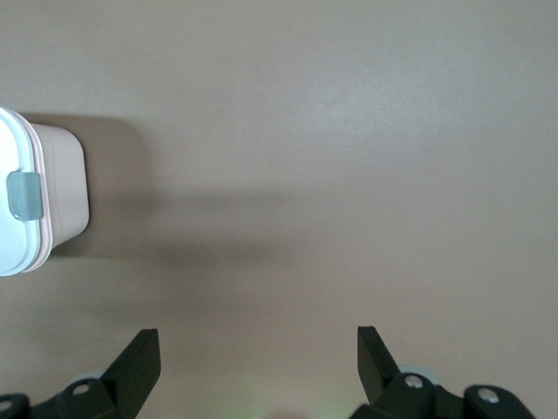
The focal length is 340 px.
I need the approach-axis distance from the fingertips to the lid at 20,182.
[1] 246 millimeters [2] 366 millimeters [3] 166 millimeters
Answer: 1
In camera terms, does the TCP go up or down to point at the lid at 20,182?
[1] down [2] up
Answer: 2
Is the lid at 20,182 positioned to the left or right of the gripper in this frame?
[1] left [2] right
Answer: 1
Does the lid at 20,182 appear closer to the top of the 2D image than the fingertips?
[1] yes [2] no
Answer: 1
